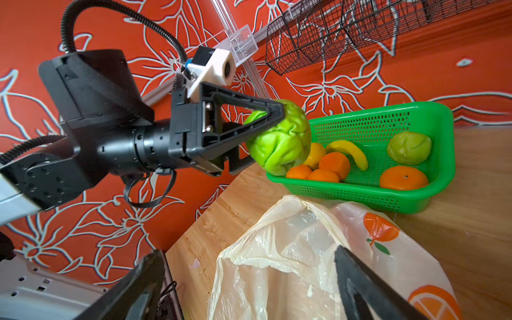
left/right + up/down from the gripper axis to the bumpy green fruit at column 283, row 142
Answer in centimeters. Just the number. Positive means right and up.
(3.3, 2.3)
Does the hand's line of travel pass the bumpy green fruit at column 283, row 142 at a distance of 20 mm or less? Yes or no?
No.
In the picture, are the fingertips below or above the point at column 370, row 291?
Above.
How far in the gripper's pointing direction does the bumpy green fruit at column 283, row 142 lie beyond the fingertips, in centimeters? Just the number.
9.1
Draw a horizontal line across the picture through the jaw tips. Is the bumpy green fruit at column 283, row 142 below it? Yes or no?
No.
